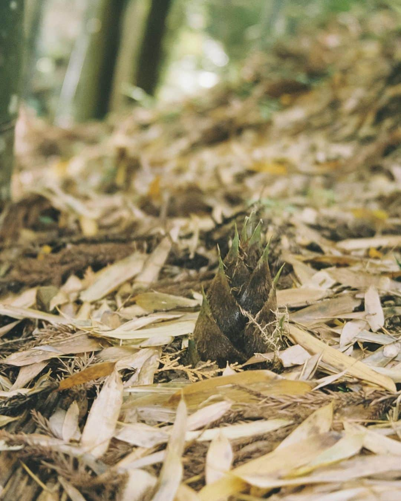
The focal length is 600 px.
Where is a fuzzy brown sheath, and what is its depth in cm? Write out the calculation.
Pixel: (238, 304)
Edges: (222, 364), (253, 212)
Size in pixels = √((253 - 222)² + (364 - 212)²) = 155 px
True size ≈ 12.3 cm
Depth = focal length · true size / size in pixels = 600 · 12.3 / 155 = 47.6 cm
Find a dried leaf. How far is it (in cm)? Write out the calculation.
Pixel: (339, 359)
Edges: (289, 330), (394, 389)
Size in pixels = √((394 - 289)² + (389 - 330)²) = 120 px
True size ≈ 9.8 cm
Depth = focal length · true size / size in pixels = 600 · 9.8 / 120 = 49.0 cm
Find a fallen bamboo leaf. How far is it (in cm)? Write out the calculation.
Pixel: (237, 381)
Edges: (170, 397), (311, 384)
Size in pixels = √((311 - 170)² + (397 - 384)²) = 142 px
True size ≈ 10.8 cm
Depth = focal length · true size / size in pixels = 600 · 10.8 / 142 = 45.6 cm
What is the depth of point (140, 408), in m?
0.458
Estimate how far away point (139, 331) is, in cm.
52.5
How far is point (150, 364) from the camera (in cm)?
49.8
